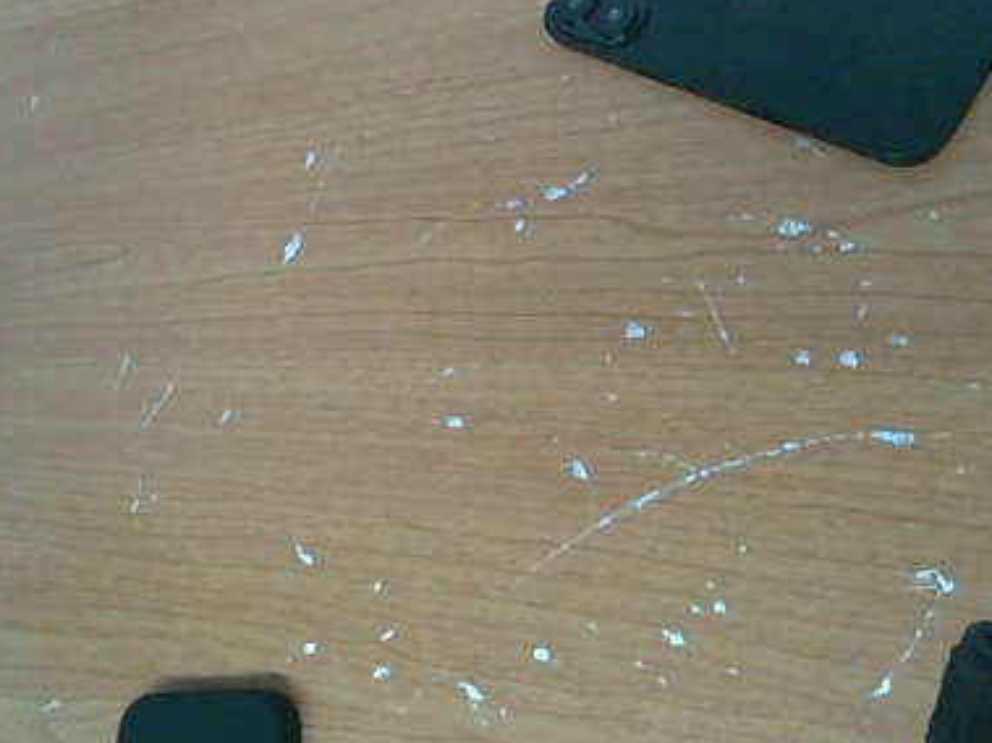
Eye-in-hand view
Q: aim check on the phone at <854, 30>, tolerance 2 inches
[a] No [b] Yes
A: [a] No
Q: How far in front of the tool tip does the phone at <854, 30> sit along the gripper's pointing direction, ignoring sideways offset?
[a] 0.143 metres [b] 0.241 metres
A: [b] 0.241 metres
